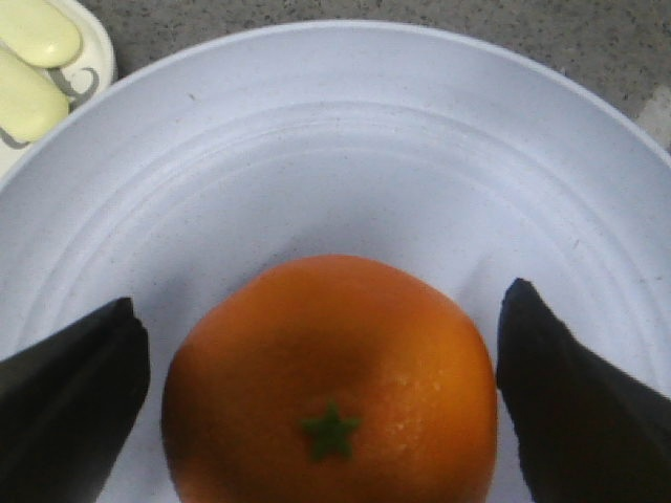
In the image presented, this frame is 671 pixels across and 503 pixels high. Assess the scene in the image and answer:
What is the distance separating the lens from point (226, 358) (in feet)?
0.320

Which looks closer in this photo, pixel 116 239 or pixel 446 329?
pixel 446 329

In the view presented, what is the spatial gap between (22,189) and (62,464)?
94mm

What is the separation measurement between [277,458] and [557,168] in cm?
12.5

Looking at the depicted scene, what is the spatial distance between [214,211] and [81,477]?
0.100 meters

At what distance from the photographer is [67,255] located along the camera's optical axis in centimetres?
15.2

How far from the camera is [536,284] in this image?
16.1 centimetres

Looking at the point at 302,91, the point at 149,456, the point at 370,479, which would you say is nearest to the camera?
the point at 370,479

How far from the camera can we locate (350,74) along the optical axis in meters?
0.169

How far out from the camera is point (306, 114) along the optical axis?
0.563 ft

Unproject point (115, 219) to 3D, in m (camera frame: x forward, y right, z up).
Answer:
(0.159, -0.068, 0.003)

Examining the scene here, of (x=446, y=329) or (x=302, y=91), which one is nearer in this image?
(x=446, y=329)

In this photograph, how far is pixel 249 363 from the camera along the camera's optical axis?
9.6 cm

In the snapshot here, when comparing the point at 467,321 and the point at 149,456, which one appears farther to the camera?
the point at 149,456

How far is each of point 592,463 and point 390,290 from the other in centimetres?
4.6

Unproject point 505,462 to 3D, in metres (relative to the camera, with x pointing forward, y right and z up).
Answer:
(0.145, 0.047, -0.066)

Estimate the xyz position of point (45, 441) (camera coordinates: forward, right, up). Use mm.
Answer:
(69, -39, -29)

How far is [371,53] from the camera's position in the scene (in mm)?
166

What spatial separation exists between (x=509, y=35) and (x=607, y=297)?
0.105 m

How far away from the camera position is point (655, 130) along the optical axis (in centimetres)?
18.4

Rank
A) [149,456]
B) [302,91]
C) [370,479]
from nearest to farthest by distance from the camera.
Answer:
[370,479]
[149,456]
[302,91]

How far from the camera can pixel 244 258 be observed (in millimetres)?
165

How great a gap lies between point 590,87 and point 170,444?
0.181m
